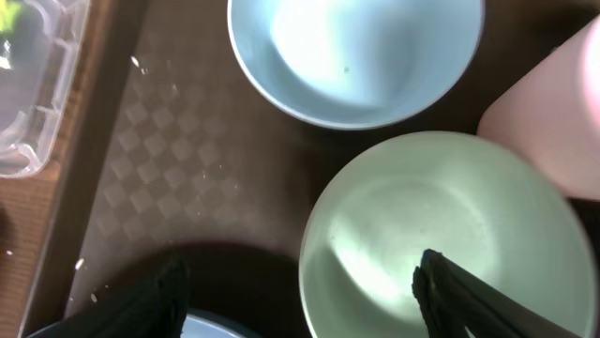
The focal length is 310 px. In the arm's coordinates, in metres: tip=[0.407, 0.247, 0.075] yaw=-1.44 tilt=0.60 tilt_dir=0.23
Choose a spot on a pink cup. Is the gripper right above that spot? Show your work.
Pink cup: pixel (549, 112)
Going straight down, the gripper lands at: (302, 264)
Error right in the picture ≈ 0.095 m
Error up in the picture ≈ 0.059 m
Picture right, in the arm's axes = (cos(yaw), sin(yaw)) = (cos(-1.44), sin(-1.44)) = (0.130, -0.991)
Picture up, in the arm's axes = (-sin(yaw), cos(yaw)) = (0.991, 0.130)
Move = error right × picture right + error up × picture up = 0.095 × (0.130, -0.991) + 0.059 × (0.991, 0.130) = (0.071, -0.086) m
Goal = tip + move = (0.407, 0.247) + (0.071, -0.086) = (0.478, 0.161) m
Length of the move = √(0.071² + (-0.086)²) = 0.112 m
Lined up (within 0.02 m)? 0.112 ≥ 0.02, so no
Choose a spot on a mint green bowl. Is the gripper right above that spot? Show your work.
Mint green bowl: pixel (441, 216)
Going straight down, the gripper lands at: (302, 264)
Error right in the picture ≈ 0.075 m
Error up in the picture ≈ 0.021 m
Picture right, in the arm's axes = (cos(yaw), sin(yaw)) = (cos(-1.44), sin(-1.44)) = (0.130, -0.991)
Picture up, in the arm's axes = (-sin(yaw), cos(yaw)) = (0.991, 0.130)
Move = error right × picture right + error up × picture up = 0.075 × (0.130, -0.991) + 0.021 × (0.991, 0.130) = (0.031, -0.072) m
Goal = tip + move = (0.407, 0.247) + (0.031, -0.072) = (0.438, 0.175) m
Length of the move = √(0.031² + (-0.072)²) = 0.078 m
Lined up (within 0.02 m)? 0.078 ≥ 0.02, so no
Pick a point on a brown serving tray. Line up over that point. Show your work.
Brown serving tray: pixel (178, 169)
Going straight down, the gripper lands at: (302, 264)
Error right in the picture ≈ -0.078 m
Error up in the picture ≈ 0.049 m
Picture right, in the arm's axes = (cos(yaw), sin(yaw)) = (cos(-1.44), sin(-1.44)) = (0.130, -0.991)
Picture up, in the arm's axes = (-sin(yaw), cos(yaw)) = (0.991, 0.130)
Move = error right × picture right + error up × picture up = -0.078 × (0.130, -0.991) + 0.049 × (0.991, 0.130) = (0.038, 0.084) m
Goal = tip + move = (0.407, 0.247) + (0.038, 0.084) = (0.445, 0.331) m
Length of the move = √(0.038² + 0.084²) = 0.092 m
Lined up to begin with (within 0.02 m)? 0.092 ≥ 0.02, so no
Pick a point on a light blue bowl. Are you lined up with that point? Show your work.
Light blue bowl: pixel (356, 56)
Going straight down, the gripper lands at: (302, 264)
Error right in the picture ≈ 0.031 m
Error up in the picture ≈ 0.117 m
Picture right, in the arm's axes = (cos(yaw), sin(yaw)) = (cos(-1.44), sin(-1.44)) = (0.130, -0.991)
Picture up, in the arm's axes = (-sin(yaw), cos(yaw)) = (0.991, 0.130)
Move = error right × picture right + error up × picture up = 0.031 × (0.130, -0.991) + 0.117 × (0.991, 0.130) = (0.120, -0.016) m
Goal = tip + move = (0.407, 0.247) + (0.120, -0.016) = (0.527, 0.231) m
Length of the move = √(0.120² + (-0.016)²) = 0.121 m
Lined up (within 0.02 m)? 0.121 ≥ 0.02, so no
